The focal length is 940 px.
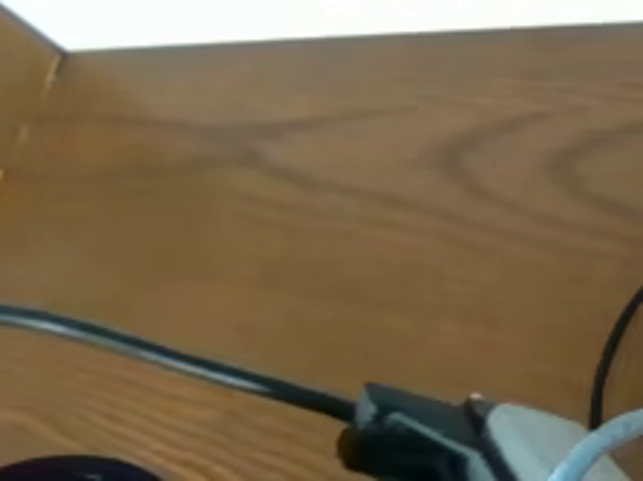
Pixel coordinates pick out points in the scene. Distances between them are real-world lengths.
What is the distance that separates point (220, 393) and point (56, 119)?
16.31 inches

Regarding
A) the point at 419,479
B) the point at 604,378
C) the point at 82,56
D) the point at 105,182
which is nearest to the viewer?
the point at 419,479

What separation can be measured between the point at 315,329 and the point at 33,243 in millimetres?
362

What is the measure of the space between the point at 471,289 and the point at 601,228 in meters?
0.086

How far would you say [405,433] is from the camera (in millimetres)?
230

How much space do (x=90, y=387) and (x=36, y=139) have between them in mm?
315

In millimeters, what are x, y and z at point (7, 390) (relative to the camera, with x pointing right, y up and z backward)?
(-248, -124, -809)

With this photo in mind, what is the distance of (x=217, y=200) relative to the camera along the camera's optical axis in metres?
0.747

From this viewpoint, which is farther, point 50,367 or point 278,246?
point 50,367

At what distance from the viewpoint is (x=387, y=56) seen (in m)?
0.698

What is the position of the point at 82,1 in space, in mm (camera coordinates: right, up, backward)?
(-198, 203, -877)

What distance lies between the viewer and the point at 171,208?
2.554 ft

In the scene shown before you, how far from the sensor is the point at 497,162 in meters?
0.587

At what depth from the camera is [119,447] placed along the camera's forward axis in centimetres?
68.9

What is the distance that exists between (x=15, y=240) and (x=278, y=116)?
300mm

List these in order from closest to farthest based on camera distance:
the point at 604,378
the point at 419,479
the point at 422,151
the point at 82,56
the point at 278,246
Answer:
the point at 419,479, the point at 604,378, the point at 422,151, the point at 278,246, the point at 82,56

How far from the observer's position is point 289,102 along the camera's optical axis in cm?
74.7

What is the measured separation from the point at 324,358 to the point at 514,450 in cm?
40.5

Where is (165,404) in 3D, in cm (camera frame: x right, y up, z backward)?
(-10.5, -11.6, -67.9)

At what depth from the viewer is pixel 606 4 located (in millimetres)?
565

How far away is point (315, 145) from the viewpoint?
2.311 ft

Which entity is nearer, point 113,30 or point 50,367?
point 50,367

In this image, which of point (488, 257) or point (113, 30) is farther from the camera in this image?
point (113, 30)
